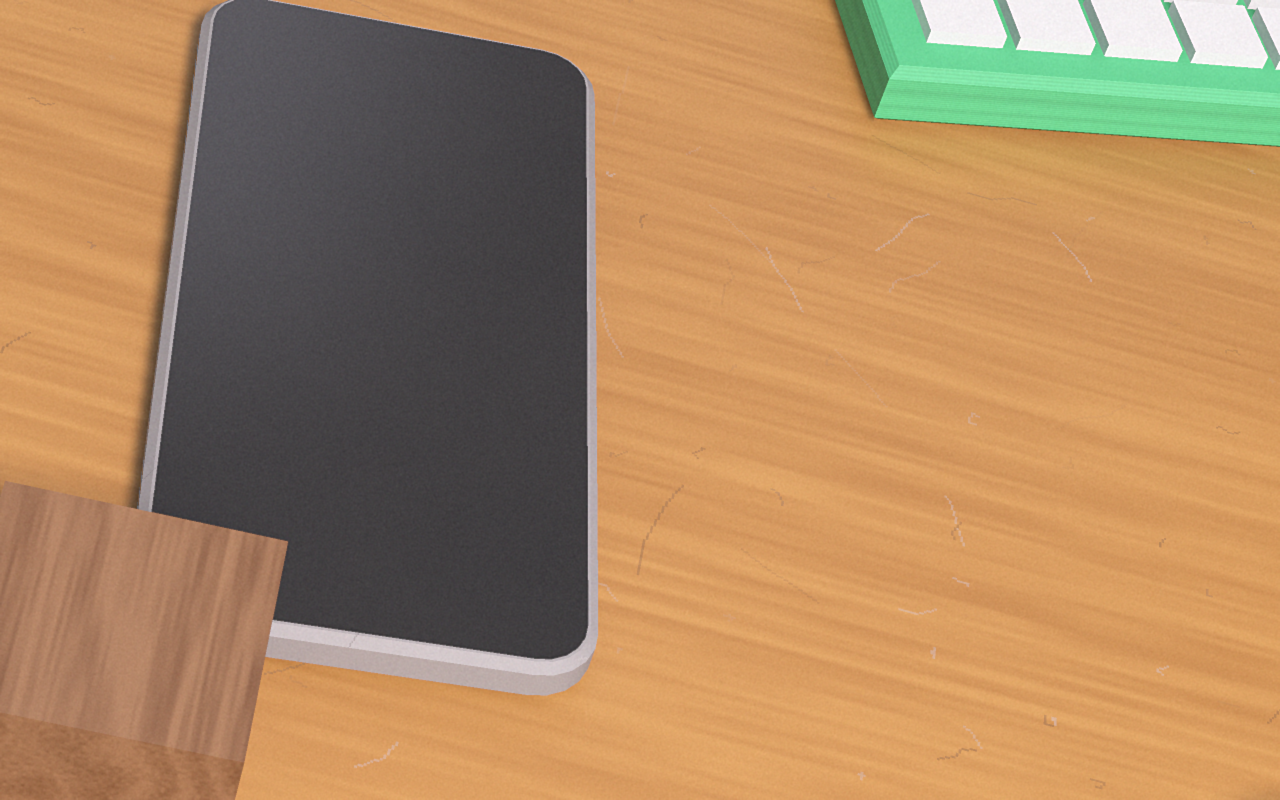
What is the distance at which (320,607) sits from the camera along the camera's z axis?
498 mm

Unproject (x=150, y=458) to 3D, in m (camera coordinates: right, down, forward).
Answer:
(-0.078, 0.009, 0.512)

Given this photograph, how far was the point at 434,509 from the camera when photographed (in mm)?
518

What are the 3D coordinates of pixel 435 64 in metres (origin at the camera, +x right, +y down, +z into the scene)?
(-0.038, -0.062, 0.596)

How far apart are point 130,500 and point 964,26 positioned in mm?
205

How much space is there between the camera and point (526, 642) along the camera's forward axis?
0.503 meters

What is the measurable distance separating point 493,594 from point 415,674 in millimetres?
19

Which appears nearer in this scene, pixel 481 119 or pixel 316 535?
pixel 316 535

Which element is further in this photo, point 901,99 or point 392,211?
point 901,99

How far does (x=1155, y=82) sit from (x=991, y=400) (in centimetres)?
9.3

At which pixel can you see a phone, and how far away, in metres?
(389,341), 0.542 metres

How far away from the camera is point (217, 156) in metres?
0.564

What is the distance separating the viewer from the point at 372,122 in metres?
0.580

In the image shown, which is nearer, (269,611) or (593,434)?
(269,611)

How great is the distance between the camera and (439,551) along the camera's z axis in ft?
1.679

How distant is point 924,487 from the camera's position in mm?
561

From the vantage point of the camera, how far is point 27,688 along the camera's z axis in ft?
1.417
